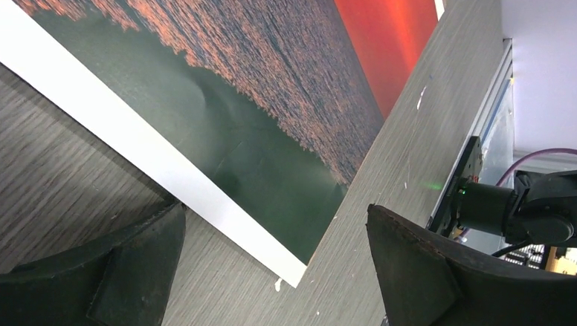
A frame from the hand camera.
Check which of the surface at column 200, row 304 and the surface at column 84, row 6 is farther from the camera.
The surface at column 200, row 304 is the farther one.
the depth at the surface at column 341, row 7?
The camera is 20.7 cm from the surface at column 341, row 7.
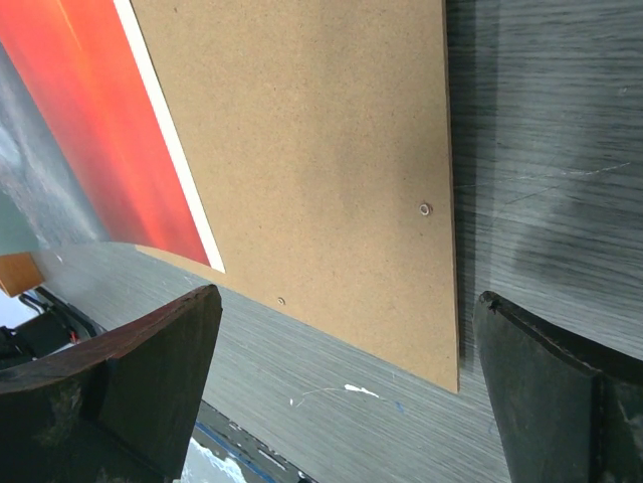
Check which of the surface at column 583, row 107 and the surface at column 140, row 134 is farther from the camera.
The surface at column 140, row 134 is the farther one.
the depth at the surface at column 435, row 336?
The camera is 18.0 cm from the surface at column 435, row 336.
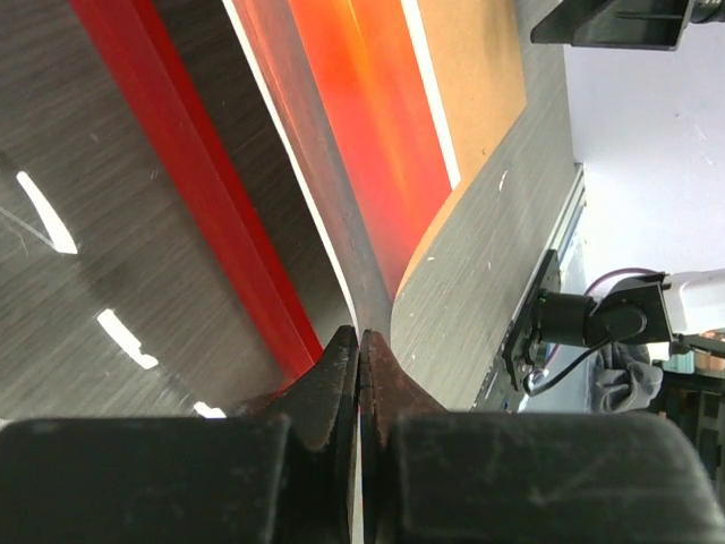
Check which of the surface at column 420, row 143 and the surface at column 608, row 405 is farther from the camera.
The surface at column 608, row 405 is the farther one.
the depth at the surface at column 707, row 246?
The camera is 76.2 cm from the surface at column 707, row 246.
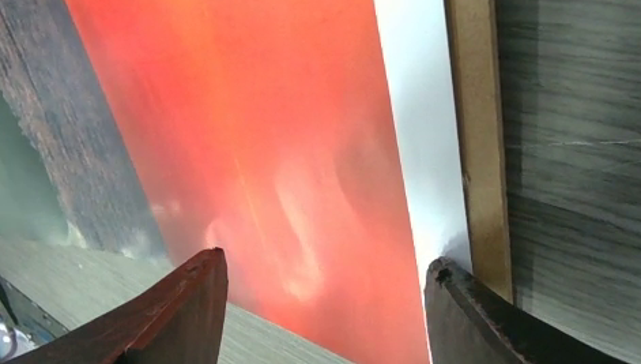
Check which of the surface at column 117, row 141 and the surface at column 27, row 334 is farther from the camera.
The surface at column 27, row 334 is the farther one.
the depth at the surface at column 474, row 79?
The camera is 11.3 cm from the surface at column 474, row 79.
